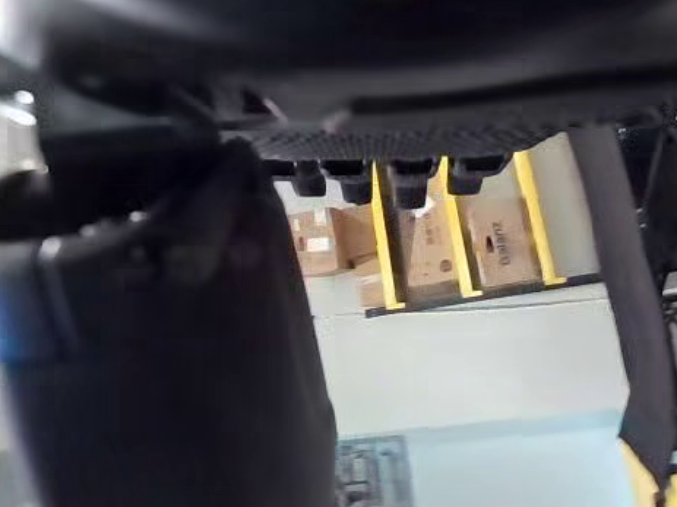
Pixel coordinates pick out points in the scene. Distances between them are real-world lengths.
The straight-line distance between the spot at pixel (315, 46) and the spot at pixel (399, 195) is 8 cm.
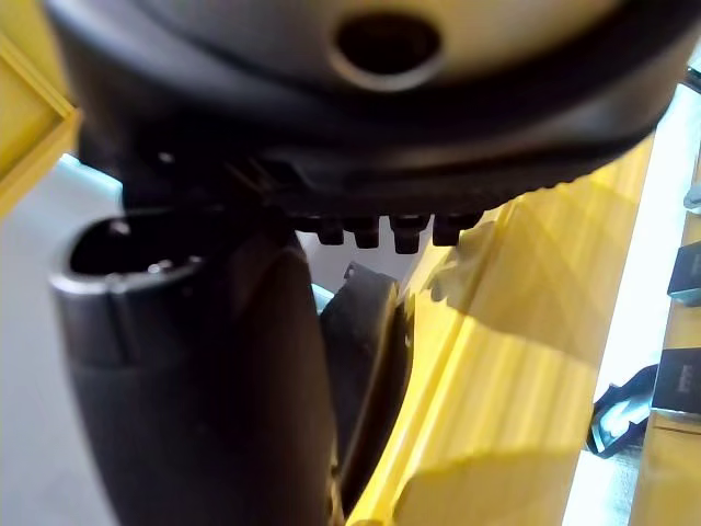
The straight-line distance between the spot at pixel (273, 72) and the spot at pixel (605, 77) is 5 cm.
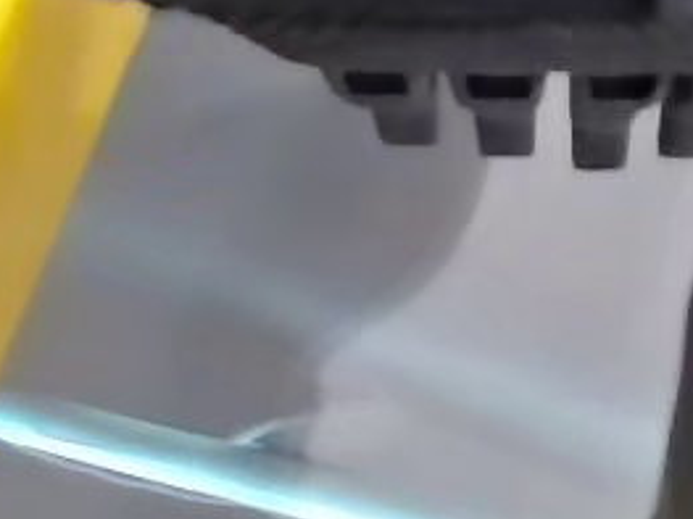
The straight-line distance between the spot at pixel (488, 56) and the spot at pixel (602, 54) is 1 cm.
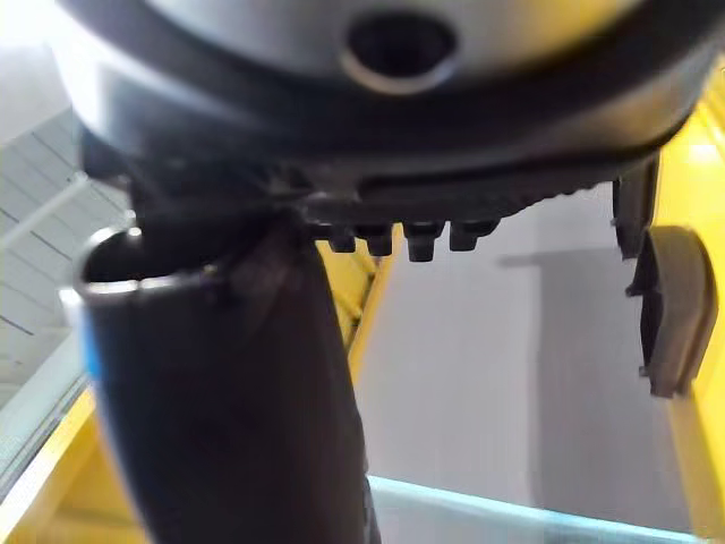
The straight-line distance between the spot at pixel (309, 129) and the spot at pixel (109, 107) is 3 cm.
